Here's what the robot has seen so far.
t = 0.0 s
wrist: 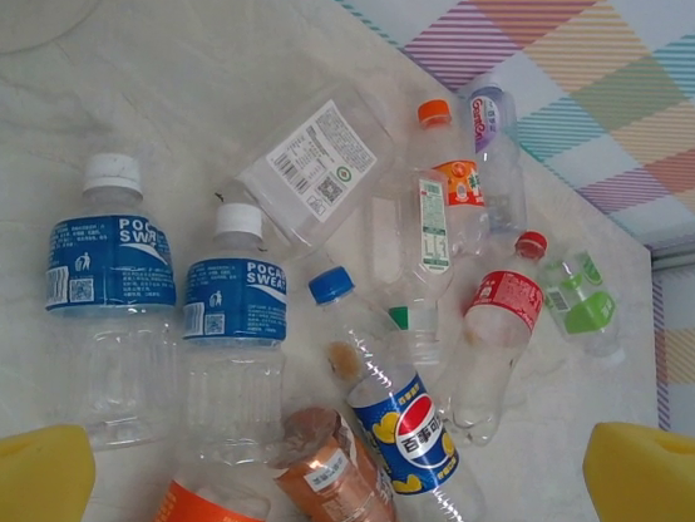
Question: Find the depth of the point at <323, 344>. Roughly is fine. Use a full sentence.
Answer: From the lens, the point at <323, 344> is about 388 millimeters away.

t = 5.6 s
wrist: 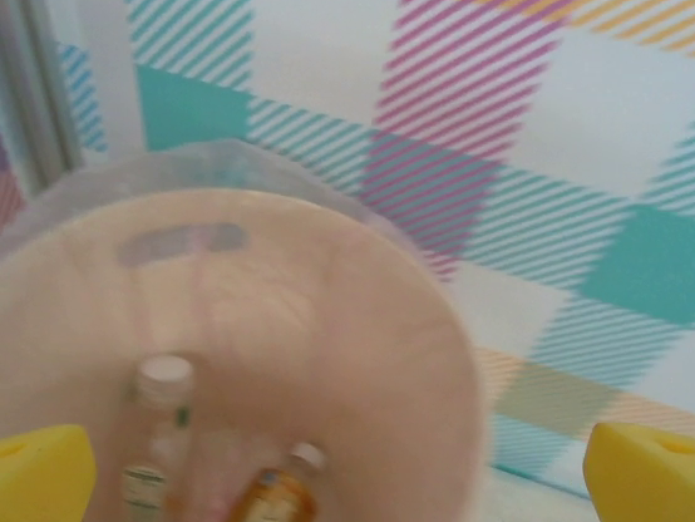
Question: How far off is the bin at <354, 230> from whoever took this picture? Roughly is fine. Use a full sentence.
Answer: From the viewpoint of this photo, the bin at <354, 230> is 324 millimeters away.

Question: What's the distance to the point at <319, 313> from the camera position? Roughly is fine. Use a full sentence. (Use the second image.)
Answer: The estimated depth of the point at <319, 313> from the camera is 373 millimeters.

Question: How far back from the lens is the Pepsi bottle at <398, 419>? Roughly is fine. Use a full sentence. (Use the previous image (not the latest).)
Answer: Relative to the camera, the Pepsi bottle at <398, 419> sits at a depth of 348 millimeters.

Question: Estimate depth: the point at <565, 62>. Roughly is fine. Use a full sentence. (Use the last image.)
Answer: Relative to the camera, the point at <565, 62> sits at a depth of 273 millimeters.

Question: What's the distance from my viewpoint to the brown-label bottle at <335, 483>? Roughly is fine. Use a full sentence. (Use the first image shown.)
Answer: The camera sees the brown-label bottle at <335, 483> at a depth of 301 millimeters.

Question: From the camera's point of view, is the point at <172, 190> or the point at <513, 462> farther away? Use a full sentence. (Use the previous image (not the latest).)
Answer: Of the point at <513, 462> and the point at <172, 190>, the more distant from the viewpoint is the point at <513, 462>.

